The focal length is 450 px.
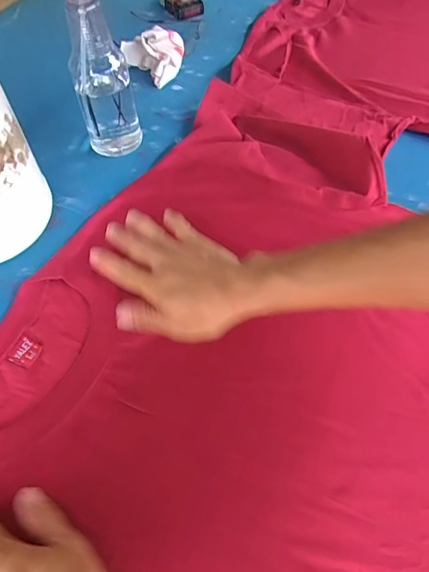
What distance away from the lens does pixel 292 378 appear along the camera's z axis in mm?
385

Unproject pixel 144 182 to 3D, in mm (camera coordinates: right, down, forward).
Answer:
(-84, -125, 540)

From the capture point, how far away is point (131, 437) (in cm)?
36.7

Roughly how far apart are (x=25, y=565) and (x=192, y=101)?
1.899 ft

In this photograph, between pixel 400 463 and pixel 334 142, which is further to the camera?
pixel 334 142

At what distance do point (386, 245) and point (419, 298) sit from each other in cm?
4.4

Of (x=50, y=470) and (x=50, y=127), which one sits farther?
(x=50, y=127)

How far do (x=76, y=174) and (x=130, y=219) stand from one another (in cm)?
14.0

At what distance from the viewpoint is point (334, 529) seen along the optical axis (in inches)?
12.71

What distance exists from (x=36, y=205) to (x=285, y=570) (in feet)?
1.413

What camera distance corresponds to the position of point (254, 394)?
0.381 metres

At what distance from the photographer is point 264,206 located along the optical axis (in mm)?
509

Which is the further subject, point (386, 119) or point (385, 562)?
point (386, 119)

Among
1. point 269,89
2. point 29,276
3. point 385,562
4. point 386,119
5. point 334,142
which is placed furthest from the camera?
point 269,89

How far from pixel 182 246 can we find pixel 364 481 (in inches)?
10.16

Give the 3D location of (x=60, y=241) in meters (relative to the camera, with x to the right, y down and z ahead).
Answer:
(-0.170, -0.050, 0.493)

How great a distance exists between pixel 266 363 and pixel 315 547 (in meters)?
0.142

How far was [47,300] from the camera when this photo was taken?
449 mm

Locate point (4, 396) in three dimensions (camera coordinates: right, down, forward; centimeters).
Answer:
(-18.6, 9.8, 39.6)

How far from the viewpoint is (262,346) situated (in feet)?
1.311

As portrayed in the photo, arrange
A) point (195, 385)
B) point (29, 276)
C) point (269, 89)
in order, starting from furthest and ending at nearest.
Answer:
point (269, 89), point (29, 276), point (195, 385)

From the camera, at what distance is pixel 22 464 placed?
0.360 m

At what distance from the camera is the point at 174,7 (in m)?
0.804
